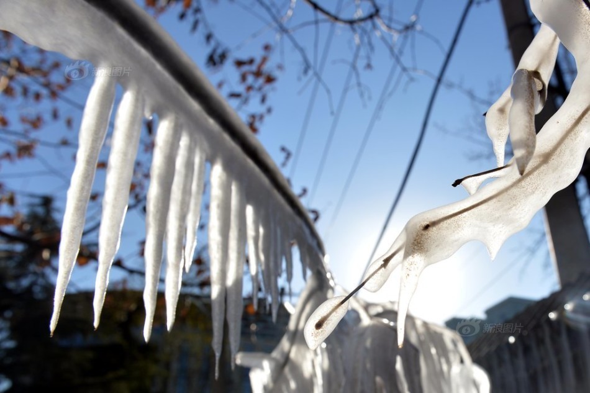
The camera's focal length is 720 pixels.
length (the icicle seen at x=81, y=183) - 19.0 cm
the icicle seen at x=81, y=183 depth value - 52.2 cm
